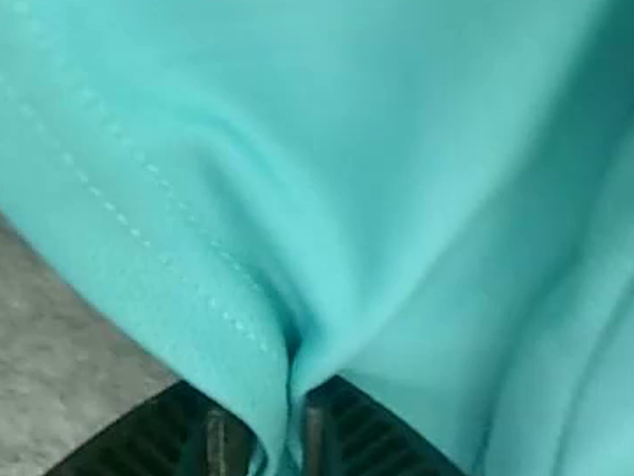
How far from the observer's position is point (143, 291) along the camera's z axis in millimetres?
112

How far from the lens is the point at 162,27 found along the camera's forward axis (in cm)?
9.8

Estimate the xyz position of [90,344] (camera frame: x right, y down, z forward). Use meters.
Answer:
(-0.035, 0.016, 0.122)

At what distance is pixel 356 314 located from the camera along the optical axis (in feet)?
0.38

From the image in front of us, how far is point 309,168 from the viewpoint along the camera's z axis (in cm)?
10.7

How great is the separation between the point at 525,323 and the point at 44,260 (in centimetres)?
7.2

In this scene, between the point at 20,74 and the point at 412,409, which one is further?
the point at 412,409

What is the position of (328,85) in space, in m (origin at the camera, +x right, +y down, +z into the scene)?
(0.001, -0.020, 0.102)

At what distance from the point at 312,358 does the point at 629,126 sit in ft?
0.18

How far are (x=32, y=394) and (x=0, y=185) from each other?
1.49 inches

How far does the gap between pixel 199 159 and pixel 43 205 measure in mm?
22

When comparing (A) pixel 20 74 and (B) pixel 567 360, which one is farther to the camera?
(B) pixel 567 360

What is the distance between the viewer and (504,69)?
0.328ft

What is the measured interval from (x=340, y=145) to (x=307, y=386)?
38mm

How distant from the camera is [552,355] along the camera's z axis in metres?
0.12

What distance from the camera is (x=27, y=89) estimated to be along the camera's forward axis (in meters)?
0.10

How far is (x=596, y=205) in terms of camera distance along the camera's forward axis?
0.368 feet

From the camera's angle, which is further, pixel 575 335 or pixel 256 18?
pixel 575 335

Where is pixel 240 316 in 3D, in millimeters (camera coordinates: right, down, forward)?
(-11, 11, 115)

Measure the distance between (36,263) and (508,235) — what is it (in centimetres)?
6.8

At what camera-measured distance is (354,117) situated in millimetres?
104
